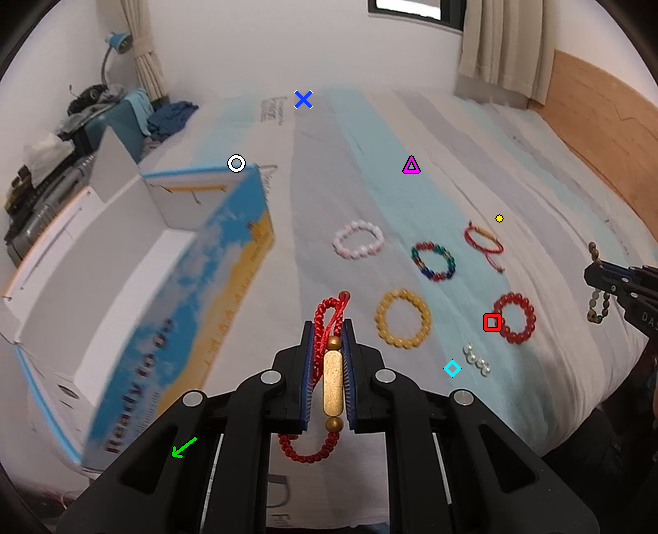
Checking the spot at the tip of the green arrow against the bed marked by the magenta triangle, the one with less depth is the spot at the tip of the green arrow.
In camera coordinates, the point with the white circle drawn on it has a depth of 56.3 cm.
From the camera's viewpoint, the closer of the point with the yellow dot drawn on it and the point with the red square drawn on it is the point with the red square drawn on it.
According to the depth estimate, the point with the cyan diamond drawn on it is 23.3 cm from the camera.
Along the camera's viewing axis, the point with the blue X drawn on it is 85.7 cm out.
